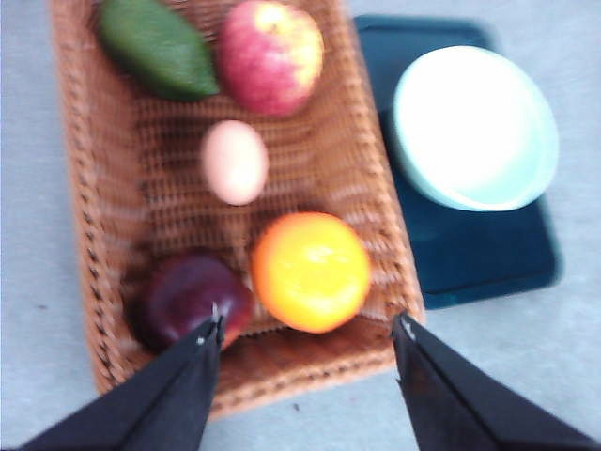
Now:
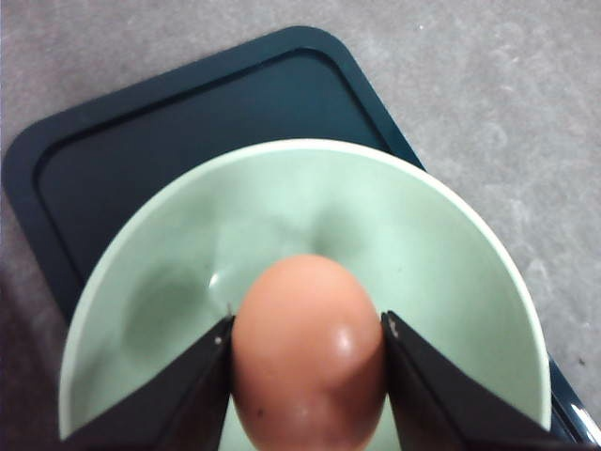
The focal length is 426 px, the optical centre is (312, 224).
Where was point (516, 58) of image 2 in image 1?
[574, 78]
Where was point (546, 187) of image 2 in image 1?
[567, 140]
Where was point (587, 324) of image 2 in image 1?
[564, 203]
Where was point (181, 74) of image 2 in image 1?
[426, 19]
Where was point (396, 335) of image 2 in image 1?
on the gripper
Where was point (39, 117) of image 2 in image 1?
[363, 13]
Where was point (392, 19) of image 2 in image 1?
[521, 34]
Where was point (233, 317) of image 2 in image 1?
on the gripper
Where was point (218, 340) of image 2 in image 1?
on the gripper
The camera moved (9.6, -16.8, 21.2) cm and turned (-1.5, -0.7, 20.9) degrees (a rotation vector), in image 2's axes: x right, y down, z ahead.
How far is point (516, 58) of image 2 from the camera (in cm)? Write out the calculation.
Same point in image 1: (574, 78)
Lens distortion: small
Corrected for the turn = (574, 78) rotated by (1.5, 0.7, -20.9) degrees = (511, -22)
Parallax in y = -22 - 58 = -80 px
Pixels from centre = -22 - 224 = -246 px
Depth = (focal length * move down - pixels from centre * move ahead) / parallax = (426 * (-16.8) - (-246) * 21.2) / (-80) = (-7156.8 - (-5215.2)) / (-80) = -1941.6 / (-80) = 24.3 cm
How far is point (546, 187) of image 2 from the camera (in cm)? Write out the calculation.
Same point in image 1: (567, 140)
Lens distortion: small
Corrected for the turn = (567, 140) rotated by (1.5, 0.7, -20.9) degrees = (527, 40)
Parallax in y = 40 - 187 = -147 px
Pixels from centre = 40 - 224 = -184 px
Depth = (focal length * move down - pixels from centre * move ahead) / parallax = (426 * (-16.8) - (-184) * 21.2) / (-147) = (-7156.8 - (-3900.8)) / (-147) = -3256 / (-147) = 22.1 cm
